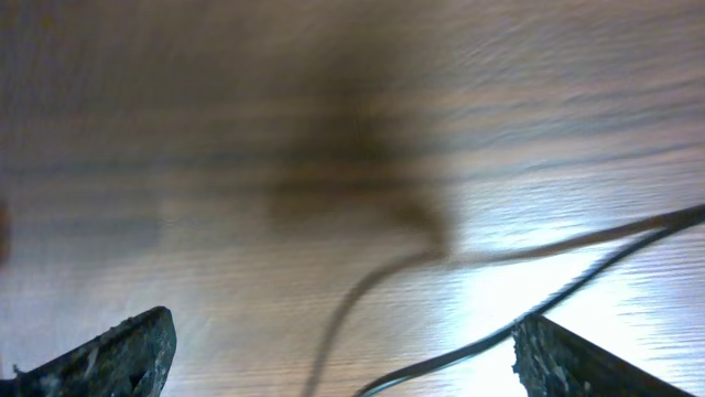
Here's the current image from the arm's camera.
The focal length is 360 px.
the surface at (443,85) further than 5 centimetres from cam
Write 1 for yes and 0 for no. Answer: 1
